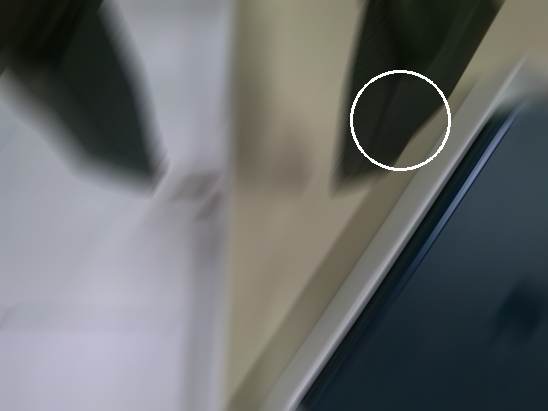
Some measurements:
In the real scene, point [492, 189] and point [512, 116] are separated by 2.3 centimeters, point to point.
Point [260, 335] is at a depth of 11.9 centimeters.
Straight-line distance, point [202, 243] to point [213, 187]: 2.0 centimeters.
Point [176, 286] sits 11.5 centimeters from the camera.
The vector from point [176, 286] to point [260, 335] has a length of 3.4 centimeters.
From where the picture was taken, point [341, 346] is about 11.6 centimeters away.
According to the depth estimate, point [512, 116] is 10.4 centimeters from the camera.
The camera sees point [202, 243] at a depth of 11.5 centimeters.
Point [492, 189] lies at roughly 10.5 centimeters from the camera.
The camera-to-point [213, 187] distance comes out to 11.4 centimeters.
